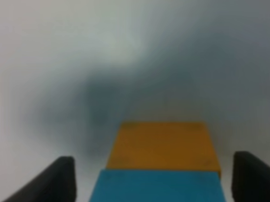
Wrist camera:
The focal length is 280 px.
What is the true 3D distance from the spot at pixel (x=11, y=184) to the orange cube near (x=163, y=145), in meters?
0.085
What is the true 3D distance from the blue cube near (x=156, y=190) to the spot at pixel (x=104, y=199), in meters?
0.016
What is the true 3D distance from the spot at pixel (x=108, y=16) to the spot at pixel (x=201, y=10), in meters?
0.038
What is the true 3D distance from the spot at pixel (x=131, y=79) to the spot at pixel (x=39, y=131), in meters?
0.051
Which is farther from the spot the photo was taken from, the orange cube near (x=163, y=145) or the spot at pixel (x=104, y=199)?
orange cube near (x=163, y=145)
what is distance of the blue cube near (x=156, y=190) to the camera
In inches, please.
3.3
